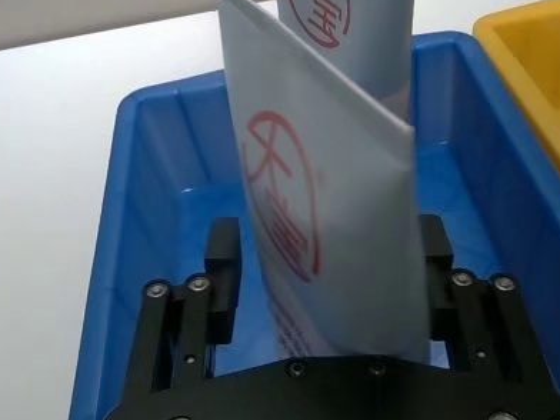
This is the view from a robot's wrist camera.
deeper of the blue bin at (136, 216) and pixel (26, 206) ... pixel (26, 206)
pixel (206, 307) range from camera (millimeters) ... 150
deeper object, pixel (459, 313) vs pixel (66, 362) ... pixel (66, 362)
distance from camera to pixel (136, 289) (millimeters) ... 242
